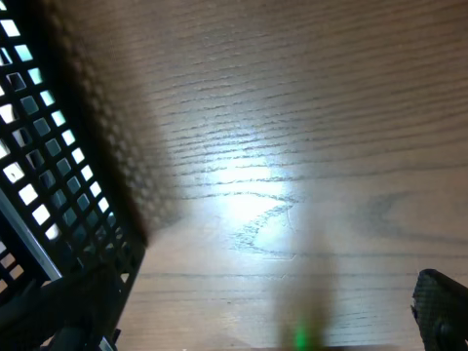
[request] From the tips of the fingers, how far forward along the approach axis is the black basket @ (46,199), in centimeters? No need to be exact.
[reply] 7 centimeters in the pointing direction.
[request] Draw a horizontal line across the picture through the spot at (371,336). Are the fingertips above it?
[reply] Yes.
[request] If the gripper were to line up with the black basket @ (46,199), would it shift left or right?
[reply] Should be left.
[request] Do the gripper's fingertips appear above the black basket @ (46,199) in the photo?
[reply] No.
